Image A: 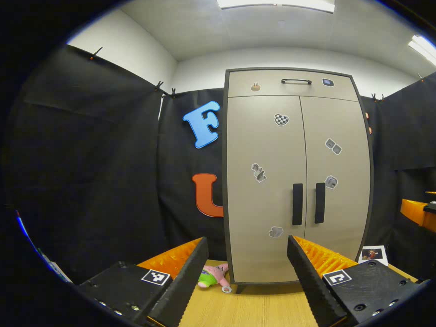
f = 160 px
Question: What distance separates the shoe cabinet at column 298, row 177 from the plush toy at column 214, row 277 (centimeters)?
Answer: 66.3

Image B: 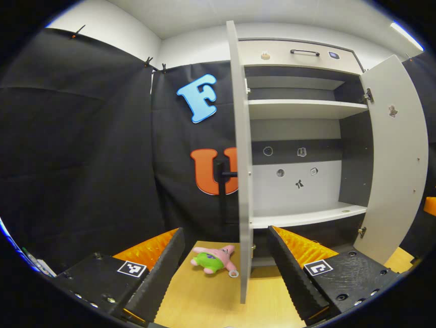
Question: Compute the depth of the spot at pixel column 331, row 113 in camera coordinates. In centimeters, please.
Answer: 48.8

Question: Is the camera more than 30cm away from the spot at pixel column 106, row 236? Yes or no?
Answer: Yes

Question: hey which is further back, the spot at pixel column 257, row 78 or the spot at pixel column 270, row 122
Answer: spot at pixel column 270, row 122

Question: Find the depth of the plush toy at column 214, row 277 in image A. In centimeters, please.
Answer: 59.5

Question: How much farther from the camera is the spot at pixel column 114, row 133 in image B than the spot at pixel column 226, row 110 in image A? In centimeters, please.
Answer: 19.4

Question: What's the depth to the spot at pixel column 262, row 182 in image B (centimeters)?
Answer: 68.7

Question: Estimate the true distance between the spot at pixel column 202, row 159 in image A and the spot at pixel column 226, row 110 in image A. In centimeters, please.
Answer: 52.2

